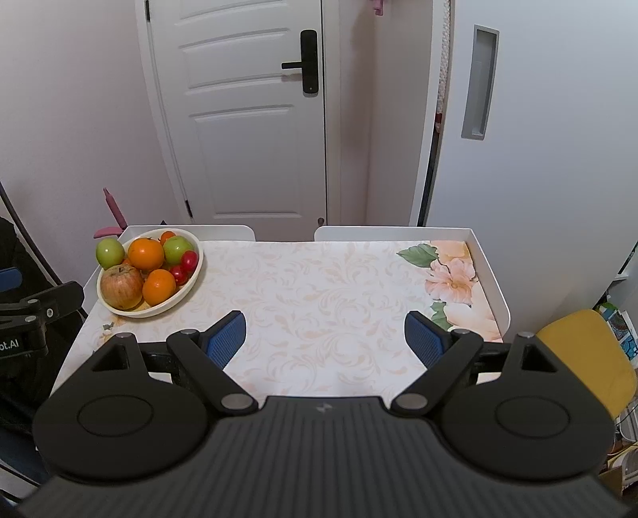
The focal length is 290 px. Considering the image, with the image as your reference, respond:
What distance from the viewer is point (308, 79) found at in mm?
1068

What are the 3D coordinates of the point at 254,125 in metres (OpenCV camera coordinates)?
(-0.300, -0.530, 1.219)

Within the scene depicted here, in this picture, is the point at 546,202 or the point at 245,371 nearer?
the point at 245,371

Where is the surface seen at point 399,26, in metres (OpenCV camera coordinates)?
(0.168, -0.476, 0.501)

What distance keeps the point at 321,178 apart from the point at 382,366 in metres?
1.152

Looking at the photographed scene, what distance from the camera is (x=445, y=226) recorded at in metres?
0.562

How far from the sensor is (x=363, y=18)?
89.5 centimetres

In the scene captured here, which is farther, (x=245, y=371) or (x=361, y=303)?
(x=361, y=303)

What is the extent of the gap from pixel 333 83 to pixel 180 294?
1.041 m

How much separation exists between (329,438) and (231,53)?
1.322 m

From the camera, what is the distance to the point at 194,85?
1089mm

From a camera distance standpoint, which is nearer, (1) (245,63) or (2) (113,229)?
(2) (113,229)

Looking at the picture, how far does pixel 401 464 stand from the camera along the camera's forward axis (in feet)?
0.127

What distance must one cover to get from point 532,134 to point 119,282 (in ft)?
2.382

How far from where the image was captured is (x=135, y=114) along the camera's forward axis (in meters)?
1.030

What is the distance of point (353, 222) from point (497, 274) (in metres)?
0.961

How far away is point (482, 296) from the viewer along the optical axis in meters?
0.402

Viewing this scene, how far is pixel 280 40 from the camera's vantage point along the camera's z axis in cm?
97.1

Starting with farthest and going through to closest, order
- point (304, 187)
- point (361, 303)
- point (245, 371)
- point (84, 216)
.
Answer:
point (304, 187)
point (84, 216)
point (361, 303)
point (245, 371)

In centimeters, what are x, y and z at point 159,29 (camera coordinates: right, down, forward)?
(-71.4, -94.4, 89.4)

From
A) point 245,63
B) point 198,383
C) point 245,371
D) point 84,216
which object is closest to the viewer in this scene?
point 198,383

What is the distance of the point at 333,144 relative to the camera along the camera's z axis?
1265 mm

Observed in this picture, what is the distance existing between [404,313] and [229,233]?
12.52 inches
